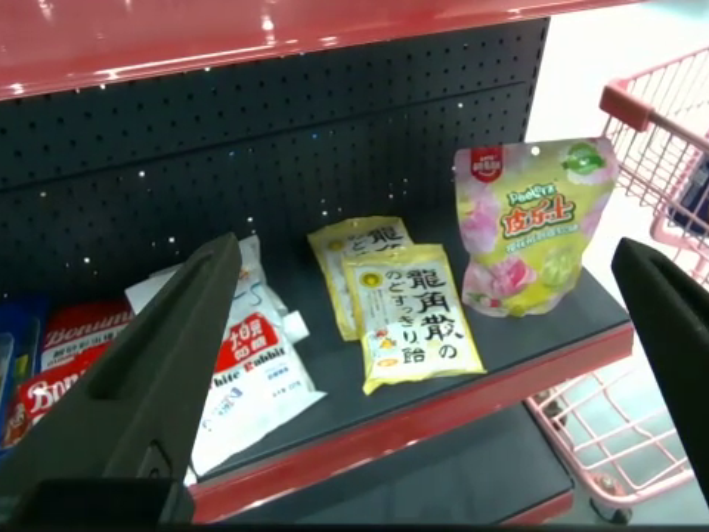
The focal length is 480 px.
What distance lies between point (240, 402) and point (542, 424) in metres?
0.622

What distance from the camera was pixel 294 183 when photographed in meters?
0.631

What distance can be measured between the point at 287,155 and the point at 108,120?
190mm

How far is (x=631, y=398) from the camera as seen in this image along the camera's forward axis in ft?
3.478

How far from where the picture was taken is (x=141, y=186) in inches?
22.50

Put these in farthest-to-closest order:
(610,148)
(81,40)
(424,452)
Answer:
(424,452) > (610,148) > (81,40)

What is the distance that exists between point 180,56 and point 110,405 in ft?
0.511

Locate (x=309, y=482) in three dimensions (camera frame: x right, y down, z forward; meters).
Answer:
(-0.045, 0.221, 0.496)

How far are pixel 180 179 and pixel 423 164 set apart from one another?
31.4 cm

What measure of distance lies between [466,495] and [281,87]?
70.0cm

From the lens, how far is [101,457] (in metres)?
0.070

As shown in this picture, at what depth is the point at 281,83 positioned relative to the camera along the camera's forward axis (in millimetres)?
551

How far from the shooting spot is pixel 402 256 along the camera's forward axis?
0.617 meters

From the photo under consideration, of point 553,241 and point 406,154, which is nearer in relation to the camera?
point 553,241

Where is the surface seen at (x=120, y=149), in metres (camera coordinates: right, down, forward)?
(-0.249, -0.124, 0.540)

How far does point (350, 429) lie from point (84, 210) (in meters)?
0.382

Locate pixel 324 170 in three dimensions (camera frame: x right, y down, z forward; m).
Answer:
(-0.038, -0.122, 0.633)

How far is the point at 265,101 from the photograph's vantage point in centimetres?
55.6

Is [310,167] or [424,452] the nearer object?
[310,167]

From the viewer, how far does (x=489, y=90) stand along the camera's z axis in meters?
0.636

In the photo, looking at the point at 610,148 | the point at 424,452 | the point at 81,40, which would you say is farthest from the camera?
the point at 424,452

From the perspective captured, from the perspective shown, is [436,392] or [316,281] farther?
[316,281]

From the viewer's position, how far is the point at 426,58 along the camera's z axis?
583 millimetres
